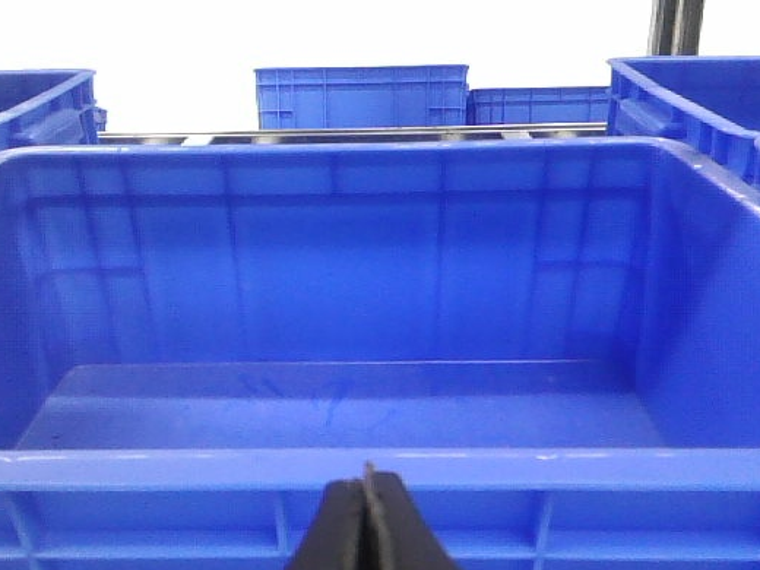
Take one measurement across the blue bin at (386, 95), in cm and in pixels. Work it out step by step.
Actual size ≈ 41.8 cm
Edge pixels: (258, 99), (465, 95)
Size in pixels = √((465 − 258)² + (99 − 95)²) = 207 px
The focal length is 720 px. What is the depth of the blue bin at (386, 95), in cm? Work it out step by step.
Distance = focal length × actual size ÷ size in pixels = 720 × 41.8 ÷ 207 = 145.4 cm
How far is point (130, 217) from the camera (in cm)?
47.5
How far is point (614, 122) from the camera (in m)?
0.71
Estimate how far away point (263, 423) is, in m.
0.47
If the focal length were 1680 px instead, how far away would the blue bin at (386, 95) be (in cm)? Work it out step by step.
Distance = focal length × actual size ÷ size in pixels = 1680 × 41.8 ÷ 207 = 339.2 cm
